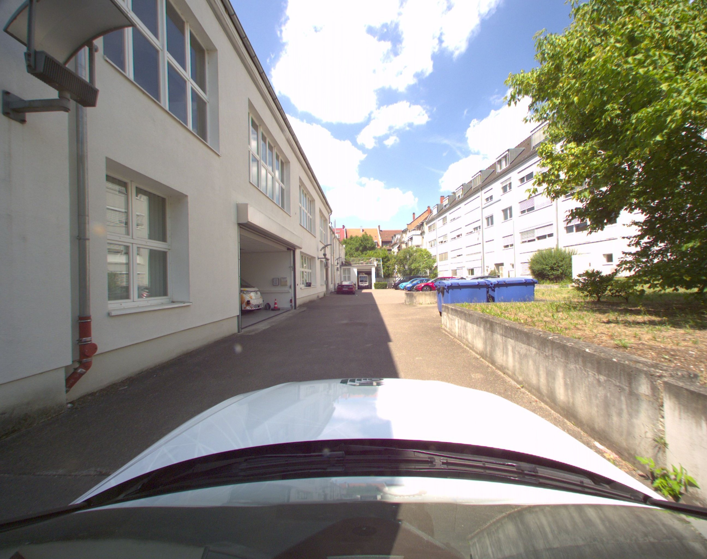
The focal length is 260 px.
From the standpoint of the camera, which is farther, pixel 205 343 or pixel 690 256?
pixel 205 343

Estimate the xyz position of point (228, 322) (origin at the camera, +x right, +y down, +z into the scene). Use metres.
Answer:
(-3.58, 1.20, 7.30)

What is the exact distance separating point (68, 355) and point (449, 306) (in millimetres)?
6659

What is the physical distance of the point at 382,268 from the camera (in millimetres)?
49683

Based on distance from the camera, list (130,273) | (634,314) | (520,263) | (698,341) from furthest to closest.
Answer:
(520,263)
(130,273)
(634,314)
(698,341)

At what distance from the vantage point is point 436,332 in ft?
22.6

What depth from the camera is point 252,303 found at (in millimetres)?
11845

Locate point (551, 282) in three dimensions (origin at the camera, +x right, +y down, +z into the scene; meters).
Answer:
(12.48, 0.28, 17.14)

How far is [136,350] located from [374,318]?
23.5 ft

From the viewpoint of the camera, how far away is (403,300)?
1753cm

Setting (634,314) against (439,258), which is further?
(439,258)

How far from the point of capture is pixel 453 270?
4288cm

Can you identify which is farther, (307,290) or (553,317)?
(307,290)

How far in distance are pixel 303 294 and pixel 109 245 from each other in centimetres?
1198

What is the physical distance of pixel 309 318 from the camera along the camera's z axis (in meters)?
10.5

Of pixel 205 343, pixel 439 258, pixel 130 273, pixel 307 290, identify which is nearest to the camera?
pixel 130 273

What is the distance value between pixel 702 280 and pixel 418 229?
2270 inches

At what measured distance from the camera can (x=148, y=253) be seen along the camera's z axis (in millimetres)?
5539

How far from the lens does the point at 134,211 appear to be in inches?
190

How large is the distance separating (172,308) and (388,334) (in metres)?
4.84

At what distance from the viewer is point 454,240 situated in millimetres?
42280

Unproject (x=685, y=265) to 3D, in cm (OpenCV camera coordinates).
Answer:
(523, -19, 424)

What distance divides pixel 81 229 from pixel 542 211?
29.5 metres
